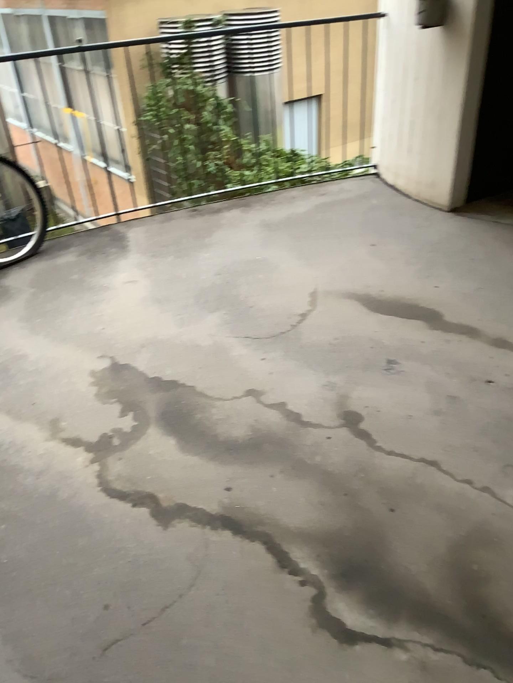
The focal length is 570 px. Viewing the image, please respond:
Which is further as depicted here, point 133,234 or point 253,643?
point 133,234

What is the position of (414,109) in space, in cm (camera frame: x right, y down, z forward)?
(98, -139, 351)

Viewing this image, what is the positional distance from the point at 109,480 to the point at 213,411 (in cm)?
45

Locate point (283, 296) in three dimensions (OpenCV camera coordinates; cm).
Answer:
(13, -18, 274)

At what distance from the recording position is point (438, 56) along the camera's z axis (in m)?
3.20

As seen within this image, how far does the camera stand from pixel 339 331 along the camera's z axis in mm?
2457

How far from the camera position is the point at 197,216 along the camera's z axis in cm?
372

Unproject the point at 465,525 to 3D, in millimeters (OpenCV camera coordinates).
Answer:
(584, 535, 1581)

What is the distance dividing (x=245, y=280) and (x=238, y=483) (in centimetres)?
135

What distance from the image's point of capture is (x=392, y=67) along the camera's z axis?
146 inches

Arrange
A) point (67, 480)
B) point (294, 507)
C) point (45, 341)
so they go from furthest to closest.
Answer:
point (45, 341)
point (67, 480)
point (294, 507)

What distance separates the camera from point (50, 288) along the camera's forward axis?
2.94 metres

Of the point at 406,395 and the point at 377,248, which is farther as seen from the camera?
the point at 377,248

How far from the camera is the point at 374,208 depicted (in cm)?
362

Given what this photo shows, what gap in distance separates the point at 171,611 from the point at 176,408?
0.79 m

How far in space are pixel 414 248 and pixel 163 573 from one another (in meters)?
2.24

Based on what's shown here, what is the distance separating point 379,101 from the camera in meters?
4.02

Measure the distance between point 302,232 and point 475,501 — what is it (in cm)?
208

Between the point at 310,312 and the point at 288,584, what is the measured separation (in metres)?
1.37

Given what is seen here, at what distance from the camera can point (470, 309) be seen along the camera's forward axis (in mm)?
2561

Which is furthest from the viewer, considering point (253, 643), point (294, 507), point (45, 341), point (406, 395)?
point (45, 341)

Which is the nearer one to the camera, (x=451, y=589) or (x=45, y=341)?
(x=451, y=589)

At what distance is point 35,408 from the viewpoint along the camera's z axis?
6.97 feet
